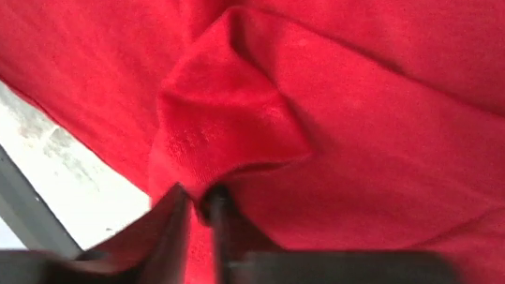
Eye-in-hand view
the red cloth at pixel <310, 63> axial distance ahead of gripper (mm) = 22
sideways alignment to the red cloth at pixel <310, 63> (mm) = 39 right
